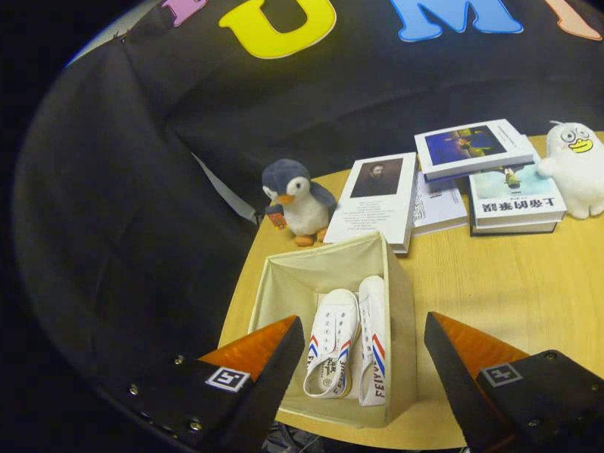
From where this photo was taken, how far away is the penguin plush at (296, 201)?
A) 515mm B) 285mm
A)

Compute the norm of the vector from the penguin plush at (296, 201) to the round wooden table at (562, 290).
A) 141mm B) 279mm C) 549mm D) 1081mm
C)

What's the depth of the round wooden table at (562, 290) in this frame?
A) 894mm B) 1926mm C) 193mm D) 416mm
C)

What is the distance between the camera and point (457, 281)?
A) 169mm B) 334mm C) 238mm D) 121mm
B)

